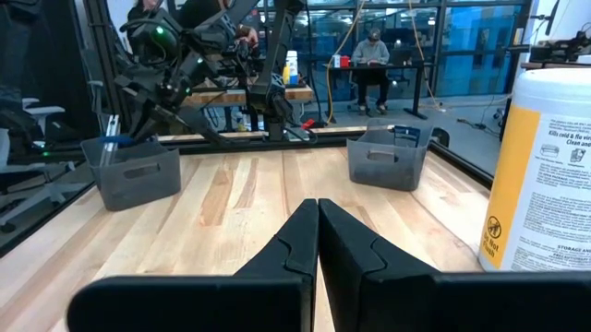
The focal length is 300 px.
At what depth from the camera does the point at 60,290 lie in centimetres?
32.7

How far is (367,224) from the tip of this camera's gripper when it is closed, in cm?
34.1

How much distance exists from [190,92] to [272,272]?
56.8 cm

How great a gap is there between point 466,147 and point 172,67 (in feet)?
11.70

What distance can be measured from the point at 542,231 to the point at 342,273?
285mm

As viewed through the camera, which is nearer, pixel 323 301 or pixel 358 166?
pixel 323 301

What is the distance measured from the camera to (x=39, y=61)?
2.79 meters

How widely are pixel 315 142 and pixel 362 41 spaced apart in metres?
4.09

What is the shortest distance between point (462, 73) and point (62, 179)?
17.108ft

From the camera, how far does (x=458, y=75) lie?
4.64m

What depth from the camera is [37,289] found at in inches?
13.04

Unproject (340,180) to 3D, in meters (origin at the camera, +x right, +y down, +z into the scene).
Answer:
(0.089, 0.030, 0.577)

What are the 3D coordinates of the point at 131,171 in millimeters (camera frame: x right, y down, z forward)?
(-262, 10, 484)

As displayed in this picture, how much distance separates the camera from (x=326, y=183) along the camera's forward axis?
0.57 meters

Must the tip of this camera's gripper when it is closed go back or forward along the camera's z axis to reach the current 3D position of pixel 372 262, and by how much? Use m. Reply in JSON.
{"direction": "back", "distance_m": 0.046}

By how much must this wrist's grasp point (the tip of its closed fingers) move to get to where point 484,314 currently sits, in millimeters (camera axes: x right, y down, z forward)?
(12, -1, -74)

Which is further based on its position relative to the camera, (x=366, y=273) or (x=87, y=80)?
(x=87, y=80)

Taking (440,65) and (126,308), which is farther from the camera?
(440,65)

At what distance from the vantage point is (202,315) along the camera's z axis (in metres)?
0.03

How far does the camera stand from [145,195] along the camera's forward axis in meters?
0.51

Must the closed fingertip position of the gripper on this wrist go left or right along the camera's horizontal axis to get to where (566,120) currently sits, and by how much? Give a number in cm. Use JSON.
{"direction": "right", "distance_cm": 20.3}

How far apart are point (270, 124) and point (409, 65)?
13.956 feet

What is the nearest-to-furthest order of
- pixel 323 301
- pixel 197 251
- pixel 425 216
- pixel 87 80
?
pixel 323 301 → pixel 197 251 → pixel 425 216 → pixel 87 80

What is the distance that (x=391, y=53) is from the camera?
448.1 cm

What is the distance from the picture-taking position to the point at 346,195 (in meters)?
0.52

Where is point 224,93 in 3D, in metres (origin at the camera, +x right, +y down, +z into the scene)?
(-0.426, -0.440, 1.861)

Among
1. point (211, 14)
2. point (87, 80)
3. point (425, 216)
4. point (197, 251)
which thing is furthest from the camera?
point (87, 80)
